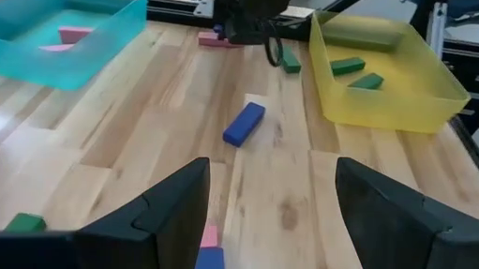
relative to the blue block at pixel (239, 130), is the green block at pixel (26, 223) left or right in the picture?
left
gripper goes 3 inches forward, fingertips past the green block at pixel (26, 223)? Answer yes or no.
no
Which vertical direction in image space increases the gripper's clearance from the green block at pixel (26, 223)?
up
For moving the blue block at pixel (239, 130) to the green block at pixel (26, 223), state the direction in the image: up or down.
down
